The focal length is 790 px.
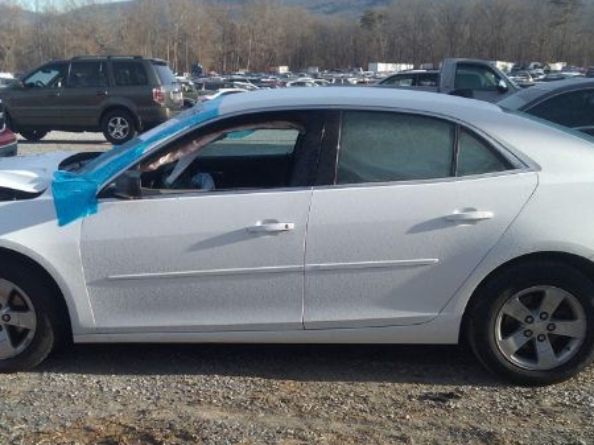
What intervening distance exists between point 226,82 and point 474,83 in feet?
102

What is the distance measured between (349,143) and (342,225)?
1.62ft

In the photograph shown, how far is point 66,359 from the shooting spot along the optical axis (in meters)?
4.58

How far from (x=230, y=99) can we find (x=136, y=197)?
0.92m

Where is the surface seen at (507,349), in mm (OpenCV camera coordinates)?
(1152, 696, 4323)

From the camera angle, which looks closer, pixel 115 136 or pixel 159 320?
pixel 159 320

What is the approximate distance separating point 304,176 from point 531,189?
48.0 inches

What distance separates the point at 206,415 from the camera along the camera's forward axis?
388 centimetres

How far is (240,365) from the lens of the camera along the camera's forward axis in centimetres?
457

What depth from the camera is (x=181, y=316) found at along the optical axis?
14.1ft

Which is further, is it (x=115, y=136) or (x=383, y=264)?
(x=115, y=136)

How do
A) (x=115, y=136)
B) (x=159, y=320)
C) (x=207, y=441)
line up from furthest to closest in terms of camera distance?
(x=115, y=136), (x=159, y=320), (x=207, y=441)

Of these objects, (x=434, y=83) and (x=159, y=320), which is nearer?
(x=159, y=320)

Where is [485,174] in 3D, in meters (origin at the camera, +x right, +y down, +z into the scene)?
(1.02, -0.25, 4.35)

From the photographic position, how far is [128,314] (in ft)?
14.0

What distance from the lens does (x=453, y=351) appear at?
4858mm

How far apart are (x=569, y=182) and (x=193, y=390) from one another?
2312 millimetres

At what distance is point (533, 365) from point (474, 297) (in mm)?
508

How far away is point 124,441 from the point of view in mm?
3580

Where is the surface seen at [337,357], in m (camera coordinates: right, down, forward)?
(0.24, 0.81, 4.72)

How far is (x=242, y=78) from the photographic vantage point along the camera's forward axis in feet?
172

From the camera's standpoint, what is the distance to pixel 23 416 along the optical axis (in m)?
3.83

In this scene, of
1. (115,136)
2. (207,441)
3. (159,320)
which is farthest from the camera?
(115,136)
